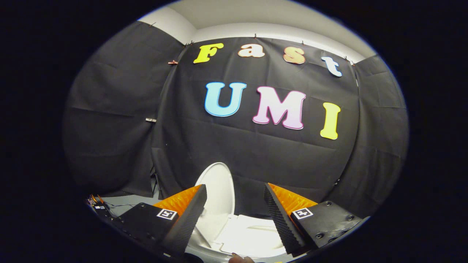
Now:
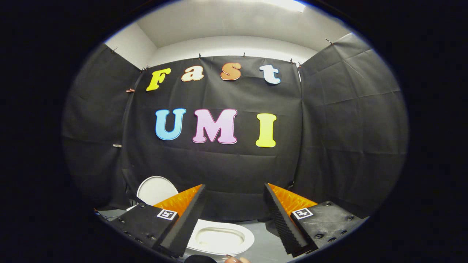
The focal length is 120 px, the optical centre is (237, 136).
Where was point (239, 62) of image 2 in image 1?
[301, 48]
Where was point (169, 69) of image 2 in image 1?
[221, 44]
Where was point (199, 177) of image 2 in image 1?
[253, 164]
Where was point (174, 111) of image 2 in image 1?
[231, 84]
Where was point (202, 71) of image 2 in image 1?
[261, 49]
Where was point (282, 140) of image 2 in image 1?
[343, 134]
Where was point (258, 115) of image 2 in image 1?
[324, 104]
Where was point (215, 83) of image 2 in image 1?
[278, 63]
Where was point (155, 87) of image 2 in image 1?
[206, 59]
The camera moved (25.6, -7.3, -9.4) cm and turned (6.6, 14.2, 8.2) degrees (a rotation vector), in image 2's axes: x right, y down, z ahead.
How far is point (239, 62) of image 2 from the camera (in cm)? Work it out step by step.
Same point in image 1: (301, 48)
Lens distortion: too large to triangulate
Depth: about 106.0 cm
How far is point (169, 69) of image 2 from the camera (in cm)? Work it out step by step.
Same point in image 1: (221, 44)
Lens distortion: too large to triangulate
Depth: about 107.8 cm
